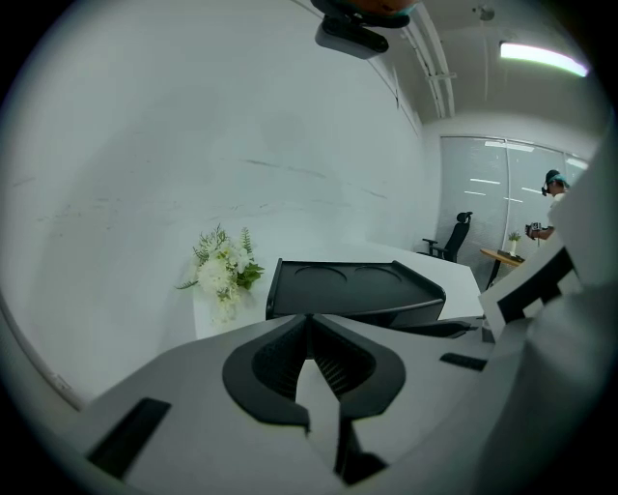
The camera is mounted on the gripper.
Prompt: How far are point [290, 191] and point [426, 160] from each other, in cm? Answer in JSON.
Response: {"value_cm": 268.4}

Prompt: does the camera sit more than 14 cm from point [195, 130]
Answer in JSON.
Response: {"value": true}

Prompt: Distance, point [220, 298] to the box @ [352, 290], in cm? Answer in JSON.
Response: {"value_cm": 21.1}

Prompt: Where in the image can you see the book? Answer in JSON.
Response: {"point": null}

